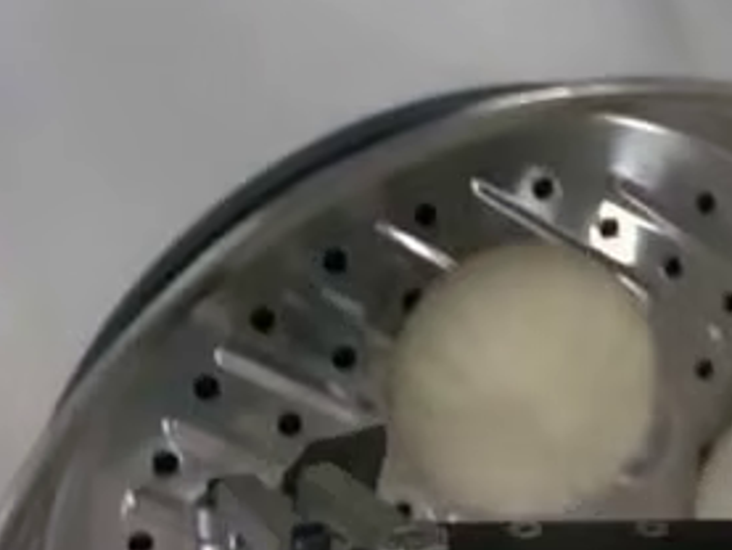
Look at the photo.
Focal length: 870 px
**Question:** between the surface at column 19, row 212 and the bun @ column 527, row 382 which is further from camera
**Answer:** The surface at column 19, row 212, it's more distant.

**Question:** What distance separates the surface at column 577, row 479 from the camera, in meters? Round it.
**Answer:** 0.23 m, roughly.

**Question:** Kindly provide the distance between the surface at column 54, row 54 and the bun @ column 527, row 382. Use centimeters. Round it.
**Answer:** That's roughly 25 cm.

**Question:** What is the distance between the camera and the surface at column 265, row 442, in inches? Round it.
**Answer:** The camera is 10 in from the surface at column 265, row 442.

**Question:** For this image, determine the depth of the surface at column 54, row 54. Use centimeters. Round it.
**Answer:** Roughly 37 cm from the viewpoint.

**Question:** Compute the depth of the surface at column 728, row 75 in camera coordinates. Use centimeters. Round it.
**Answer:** The surface at column 728, row 75 sits about 41 cm away.

